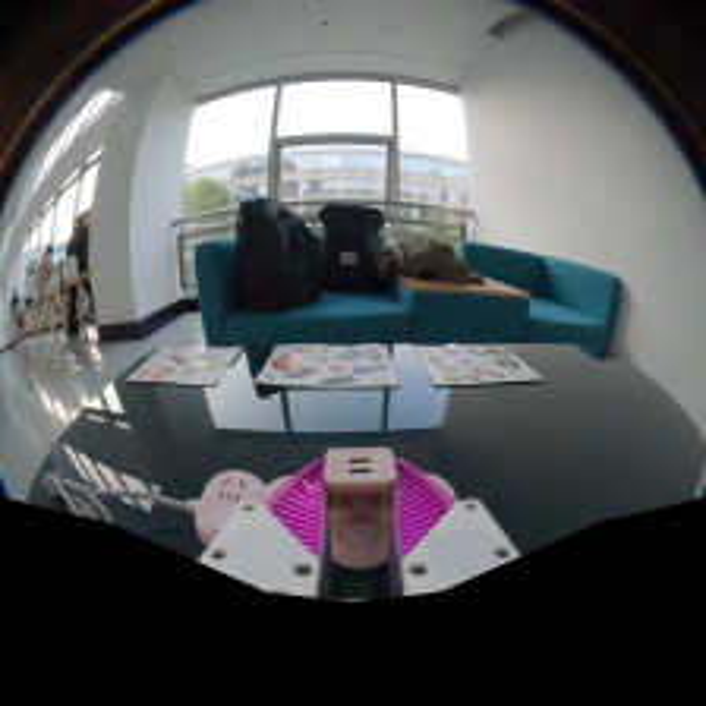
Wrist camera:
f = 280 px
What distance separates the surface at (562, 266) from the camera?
approx. 3.9ft

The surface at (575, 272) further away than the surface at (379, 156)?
no

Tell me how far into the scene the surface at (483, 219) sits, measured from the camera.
approx. 7.4ft

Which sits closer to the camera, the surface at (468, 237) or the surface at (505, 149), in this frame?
the surface at (505, 149)

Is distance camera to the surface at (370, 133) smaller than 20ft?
yes

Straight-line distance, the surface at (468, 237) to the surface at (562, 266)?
approx. 5.4ft

